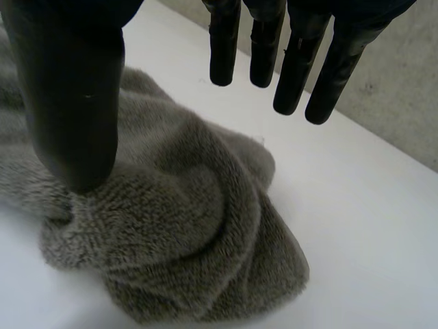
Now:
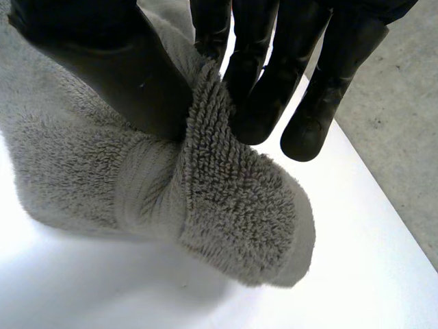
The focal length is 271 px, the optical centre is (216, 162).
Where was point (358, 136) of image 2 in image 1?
[355, 109]
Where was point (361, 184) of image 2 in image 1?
[384, 153]
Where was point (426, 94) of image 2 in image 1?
[408, 41]
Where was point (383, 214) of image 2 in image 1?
[423, 175]
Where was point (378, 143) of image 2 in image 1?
[379, 108]
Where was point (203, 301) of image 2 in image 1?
out of view
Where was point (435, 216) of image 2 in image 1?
out of view
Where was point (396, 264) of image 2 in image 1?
out of view
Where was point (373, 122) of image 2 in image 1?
[365, 89]
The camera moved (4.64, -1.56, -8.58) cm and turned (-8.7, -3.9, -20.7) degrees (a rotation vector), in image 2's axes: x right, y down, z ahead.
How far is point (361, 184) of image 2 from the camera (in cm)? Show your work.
In image 1: (384, 153)
Lens distortion: small
Without the rotation = (384, 153) rotated by (8.7, 3.9, 20.7) degrees = (410, 178)
Shift in x = 410 − 361 = 49 px
Pixels from centre = 410 − 216 = 194 px
Depth = (focal length × move right − pixels from centre × move ahead) ÷ shift = (271 × 4.64 − 194 × (-8.58)) ÷ 49 = (1257.44 − (-1664.52)) ÷ 49 = 2921.96 ÷ 49 = 59.6 cm
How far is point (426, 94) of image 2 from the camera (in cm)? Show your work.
In image 1: (408, 41)
Lens distortion: small
Without the rotation = (408, 41) rotated by (8.7, 3.9, 20.7) degrees = (494, 72)
Shift in x = 494 − 426 = 68 px
Pixels from centre = 494 − 216 = 278 px
Depth = (focal length × move right − pixels from centre × move ahead) ÷ shift = (271 × 4.64 − 278 × (-8.58)) ÷ 68 = (1257.44 − (-2385.24)) ÷ 68 = 3642.68 ÷ 68 = 53.6 cm
